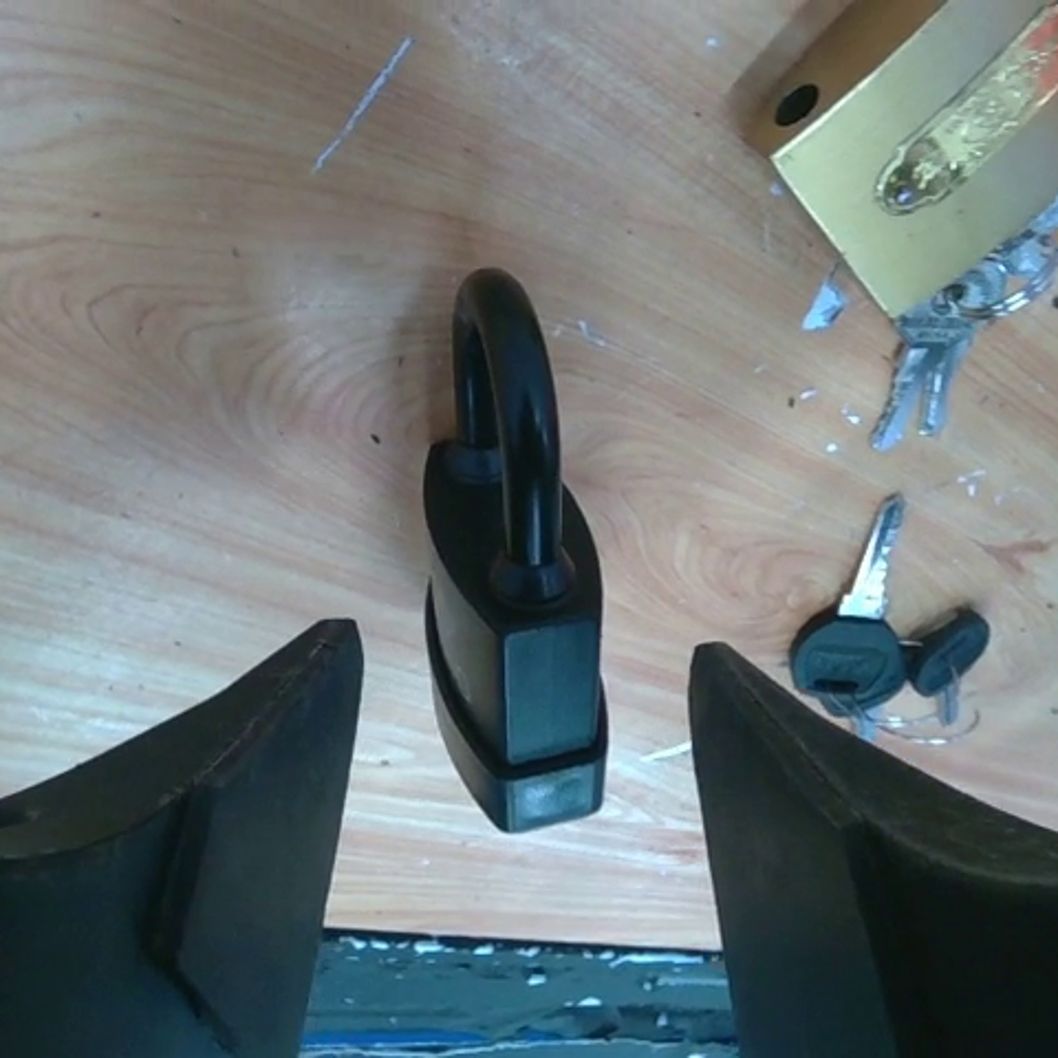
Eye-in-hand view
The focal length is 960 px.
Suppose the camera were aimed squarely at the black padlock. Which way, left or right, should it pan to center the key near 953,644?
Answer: right
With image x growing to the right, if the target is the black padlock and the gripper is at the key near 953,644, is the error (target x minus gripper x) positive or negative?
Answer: negative
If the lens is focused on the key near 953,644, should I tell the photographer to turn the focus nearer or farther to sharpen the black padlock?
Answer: nearer
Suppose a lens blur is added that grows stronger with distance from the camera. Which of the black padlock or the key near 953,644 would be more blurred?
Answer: the key
